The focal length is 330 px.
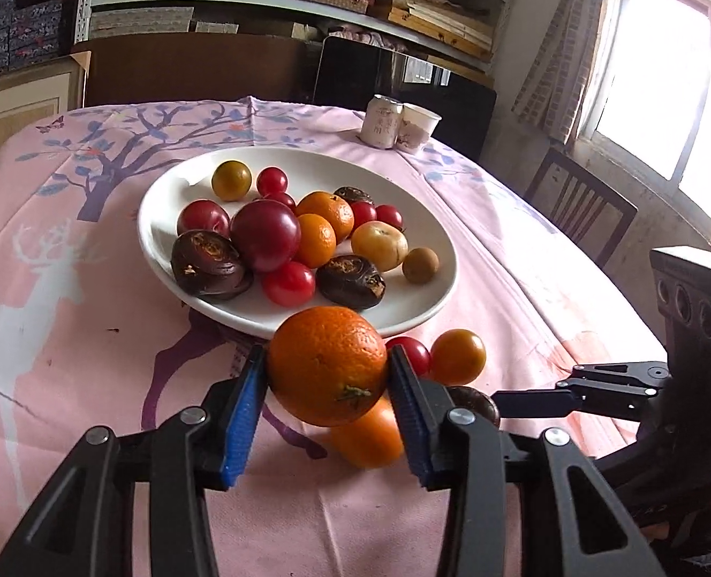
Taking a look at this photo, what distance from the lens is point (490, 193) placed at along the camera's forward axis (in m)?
0.494

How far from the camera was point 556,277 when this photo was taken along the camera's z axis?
14.49 inches

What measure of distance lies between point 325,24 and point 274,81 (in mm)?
382

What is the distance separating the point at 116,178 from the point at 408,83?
1260mm

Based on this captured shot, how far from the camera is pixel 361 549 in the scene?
0.385ft

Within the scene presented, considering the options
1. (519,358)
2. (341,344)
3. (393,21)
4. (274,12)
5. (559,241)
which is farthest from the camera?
(393,21)

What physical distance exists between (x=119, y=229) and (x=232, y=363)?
16.3 centimetres

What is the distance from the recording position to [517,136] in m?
1.402

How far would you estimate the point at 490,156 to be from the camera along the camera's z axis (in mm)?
1572

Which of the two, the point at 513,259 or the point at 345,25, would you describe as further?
the point at 345,25

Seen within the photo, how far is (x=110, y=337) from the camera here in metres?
0.154

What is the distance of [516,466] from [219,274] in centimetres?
15.0

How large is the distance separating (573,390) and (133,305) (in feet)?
0.921

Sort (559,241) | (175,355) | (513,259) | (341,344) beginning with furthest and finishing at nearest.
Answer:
1. (559,241)
2. (513,259)
3. (175,355)
4. (341,344)

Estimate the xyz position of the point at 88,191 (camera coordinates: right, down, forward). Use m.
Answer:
(-0.266, -0.096, 0.240)

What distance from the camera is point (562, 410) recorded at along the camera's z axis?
0.160m

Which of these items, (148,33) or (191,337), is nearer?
(191,337)

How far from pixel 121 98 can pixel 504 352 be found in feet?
4.194

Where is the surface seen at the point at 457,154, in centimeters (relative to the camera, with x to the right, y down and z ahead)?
(22.1, -28.0, 63.4)

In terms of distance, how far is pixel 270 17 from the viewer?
0.934m

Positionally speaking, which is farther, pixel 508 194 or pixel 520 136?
pixel 520 136

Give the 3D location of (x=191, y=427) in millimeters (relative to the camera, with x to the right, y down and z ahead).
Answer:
(-40, 35, 69)

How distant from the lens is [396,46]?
1230mm
